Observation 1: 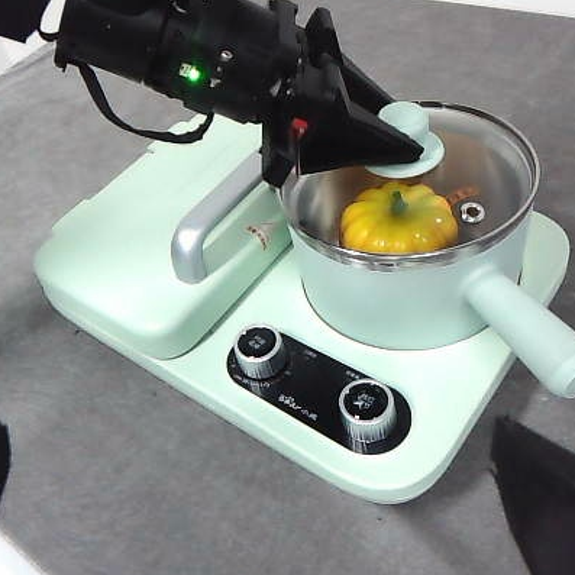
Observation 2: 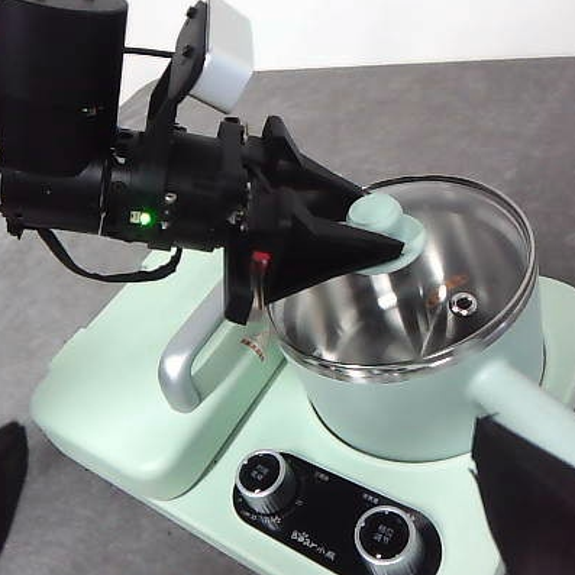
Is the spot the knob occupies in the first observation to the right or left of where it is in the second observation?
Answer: right
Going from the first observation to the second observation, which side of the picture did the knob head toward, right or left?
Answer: left
